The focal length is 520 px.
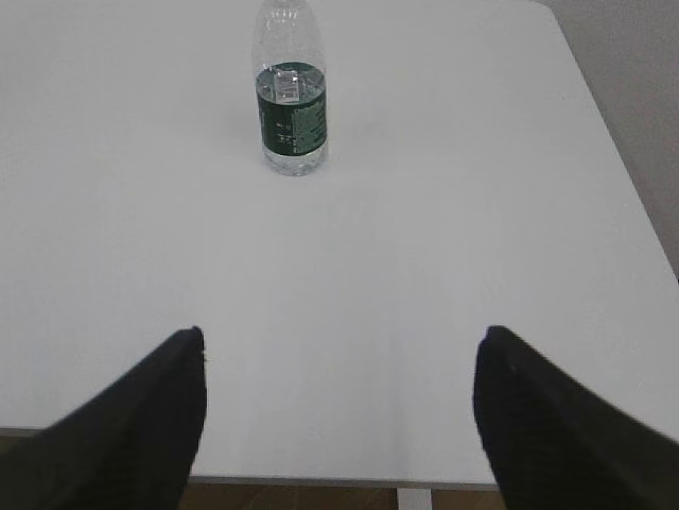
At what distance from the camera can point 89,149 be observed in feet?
1.55

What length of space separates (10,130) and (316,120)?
28.7cm

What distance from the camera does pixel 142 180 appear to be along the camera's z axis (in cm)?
45.2

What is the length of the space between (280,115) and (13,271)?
232 mm

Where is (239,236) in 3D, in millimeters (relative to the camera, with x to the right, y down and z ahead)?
(-83, 0, 420)

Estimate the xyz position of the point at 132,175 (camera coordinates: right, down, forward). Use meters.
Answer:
(-0.183, -0.052, 0.455)

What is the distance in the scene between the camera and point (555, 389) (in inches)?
3.62

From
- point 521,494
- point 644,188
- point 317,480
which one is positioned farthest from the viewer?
point 644,188

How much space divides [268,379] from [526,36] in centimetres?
51.4

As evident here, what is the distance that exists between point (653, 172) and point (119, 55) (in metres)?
0.77

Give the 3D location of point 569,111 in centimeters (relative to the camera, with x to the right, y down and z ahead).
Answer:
(23.4, -12.8, 54.0)

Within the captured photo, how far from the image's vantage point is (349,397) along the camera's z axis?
0.34 meters

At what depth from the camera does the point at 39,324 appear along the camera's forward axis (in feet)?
1.19

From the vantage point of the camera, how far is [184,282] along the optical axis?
15.33 inches

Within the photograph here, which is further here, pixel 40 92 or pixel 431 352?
pixel 40 92

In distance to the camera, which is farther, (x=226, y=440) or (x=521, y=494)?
(x=226, y=440)

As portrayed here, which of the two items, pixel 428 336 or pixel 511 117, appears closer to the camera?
pixel 428 336

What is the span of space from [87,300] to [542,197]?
378 mm

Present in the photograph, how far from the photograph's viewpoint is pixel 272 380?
0.34m

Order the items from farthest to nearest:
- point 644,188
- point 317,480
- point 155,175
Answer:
point 644,188
point 155,175
point 317,480

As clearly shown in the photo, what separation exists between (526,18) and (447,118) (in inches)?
9.31

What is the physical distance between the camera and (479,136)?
0.51 metres

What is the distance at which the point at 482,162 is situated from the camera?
487 mm
